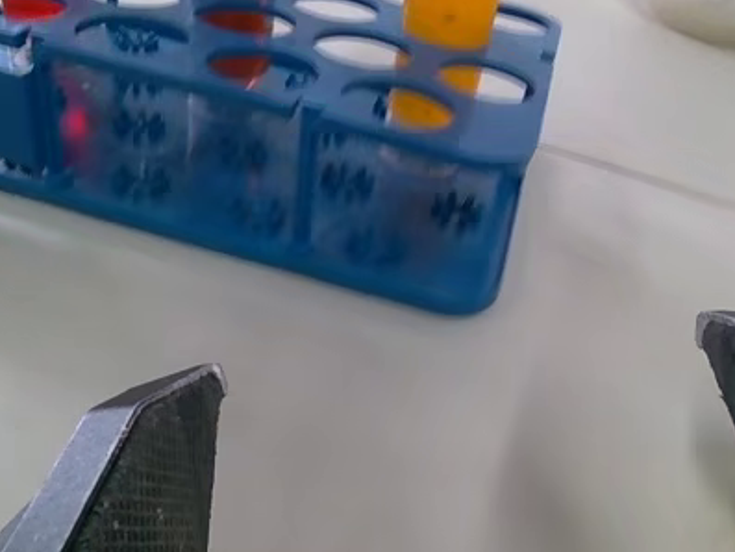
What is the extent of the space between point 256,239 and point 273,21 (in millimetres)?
77

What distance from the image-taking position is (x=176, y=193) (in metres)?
0.20

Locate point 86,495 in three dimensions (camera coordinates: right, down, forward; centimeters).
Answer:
(-2.6, 2.0, 6.4)

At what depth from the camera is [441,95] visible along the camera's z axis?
0.632ft

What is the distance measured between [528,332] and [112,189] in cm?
11.7

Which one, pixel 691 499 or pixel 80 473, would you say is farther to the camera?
pixel 691 499

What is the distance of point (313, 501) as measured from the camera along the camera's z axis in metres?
0.13

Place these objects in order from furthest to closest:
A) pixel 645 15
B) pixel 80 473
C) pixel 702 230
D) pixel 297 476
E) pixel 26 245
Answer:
pixel 645 15 > pixel 702 230 > pixel 26 245 > pixel 297 476 > pixel 80 473

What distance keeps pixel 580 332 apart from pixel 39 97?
0.15 metres

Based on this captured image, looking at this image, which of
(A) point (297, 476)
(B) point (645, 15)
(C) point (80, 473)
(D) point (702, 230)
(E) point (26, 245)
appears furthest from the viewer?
(B) point (645, 15)

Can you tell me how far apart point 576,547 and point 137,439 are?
3.89 inches

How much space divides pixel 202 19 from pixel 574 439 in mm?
157

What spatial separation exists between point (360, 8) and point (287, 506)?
17.1cm

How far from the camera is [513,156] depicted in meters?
0.17

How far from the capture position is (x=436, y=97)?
0.630 ft

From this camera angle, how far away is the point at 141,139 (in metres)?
0.21

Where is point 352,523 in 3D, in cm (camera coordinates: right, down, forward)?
(-0.3, 4.6, 13.1)

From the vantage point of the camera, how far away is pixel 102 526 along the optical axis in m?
0.06

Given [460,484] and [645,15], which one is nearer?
[460,484]

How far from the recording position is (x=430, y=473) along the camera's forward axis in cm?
14.6

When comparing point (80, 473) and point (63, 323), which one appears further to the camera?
point (63, 323)

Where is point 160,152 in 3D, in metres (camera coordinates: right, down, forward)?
(-0.059, -0.035, 0.212)

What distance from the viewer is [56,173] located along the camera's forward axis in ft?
0.64
